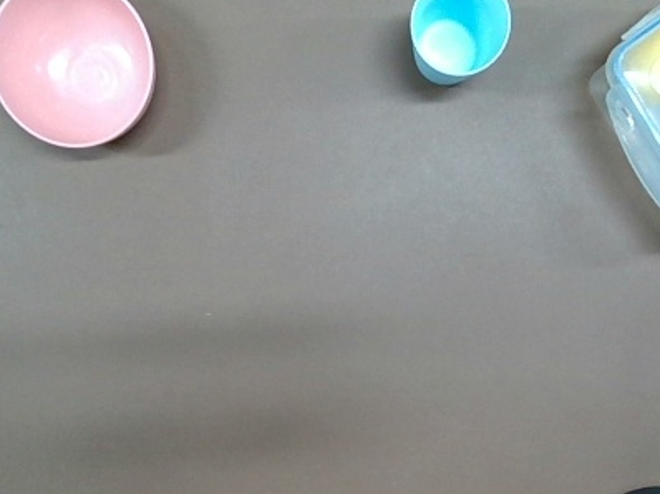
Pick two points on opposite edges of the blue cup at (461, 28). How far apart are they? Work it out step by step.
True size ≈ 8.1 cm
Edges: (412, 28), (509, 28)
Size in the image = 509 - 412 = 97 px
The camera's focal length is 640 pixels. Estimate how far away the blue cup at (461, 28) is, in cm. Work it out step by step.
Distance = focal length · true size / size in the image = 640 · 8.1 / 97 = 53.4 cm
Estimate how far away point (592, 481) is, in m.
0.639
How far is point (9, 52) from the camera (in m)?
0.536
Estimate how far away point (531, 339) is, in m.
0.613
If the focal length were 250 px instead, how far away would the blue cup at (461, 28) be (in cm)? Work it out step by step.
Distance = focal length · true size / size in the image = 250 · 8.1 / 97 = 20.9 cm
